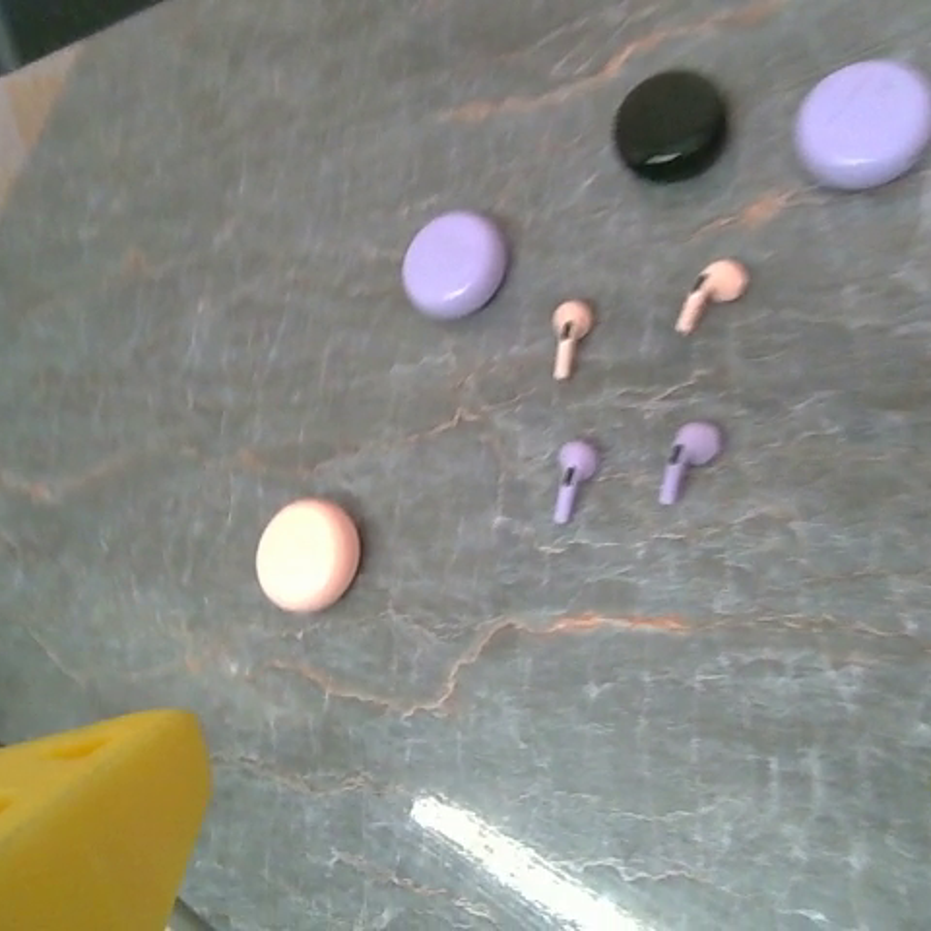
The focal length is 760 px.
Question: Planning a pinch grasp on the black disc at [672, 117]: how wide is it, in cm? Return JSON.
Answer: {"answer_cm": 5}

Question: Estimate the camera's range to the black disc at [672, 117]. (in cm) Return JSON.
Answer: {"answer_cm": 31}

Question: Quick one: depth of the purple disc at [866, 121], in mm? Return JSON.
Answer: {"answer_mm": 275}

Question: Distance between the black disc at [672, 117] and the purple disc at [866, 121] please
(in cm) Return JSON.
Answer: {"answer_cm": 8}

